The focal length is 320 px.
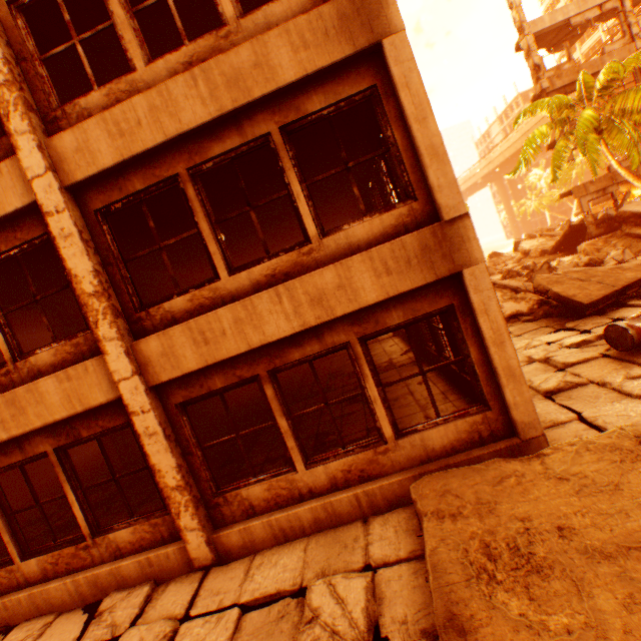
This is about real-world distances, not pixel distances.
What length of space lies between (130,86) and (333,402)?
5.18 m

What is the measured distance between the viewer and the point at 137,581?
4953 millimetres

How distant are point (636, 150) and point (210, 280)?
17482 mm

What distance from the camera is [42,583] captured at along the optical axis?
523 centimetres

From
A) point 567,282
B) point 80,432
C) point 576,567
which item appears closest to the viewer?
point 576,567

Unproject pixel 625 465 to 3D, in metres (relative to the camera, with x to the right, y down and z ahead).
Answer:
(3.01, 1.43, 3.16)

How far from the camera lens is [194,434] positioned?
4.85 meters

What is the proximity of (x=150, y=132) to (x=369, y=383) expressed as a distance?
4491 millimetres

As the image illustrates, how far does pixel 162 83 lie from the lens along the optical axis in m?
4.33

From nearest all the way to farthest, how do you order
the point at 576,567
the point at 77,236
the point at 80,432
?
the point at 576,567, the point at 77,236, the point at 80,432

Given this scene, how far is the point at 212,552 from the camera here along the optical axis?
4723 mm

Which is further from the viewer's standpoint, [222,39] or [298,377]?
[298,377]

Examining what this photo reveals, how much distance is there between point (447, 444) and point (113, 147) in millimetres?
6124

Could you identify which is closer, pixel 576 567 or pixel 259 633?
pixel 576 567

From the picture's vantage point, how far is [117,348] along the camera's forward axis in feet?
14.9

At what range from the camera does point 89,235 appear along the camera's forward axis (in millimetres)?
4578

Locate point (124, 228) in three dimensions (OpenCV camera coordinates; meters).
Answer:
(-4.29, -2.01, 7.02)

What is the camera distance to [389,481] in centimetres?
448

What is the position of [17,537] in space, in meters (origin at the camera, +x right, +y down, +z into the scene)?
(-4.97, 3.56, 5.26)

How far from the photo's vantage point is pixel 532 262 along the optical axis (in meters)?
20.3

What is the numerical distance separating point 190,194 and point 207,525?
4809 millimetres

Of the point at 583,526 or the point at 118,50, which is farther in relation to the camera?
the point at 118,50

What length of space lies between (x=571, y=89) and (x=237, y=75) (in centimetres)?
2233
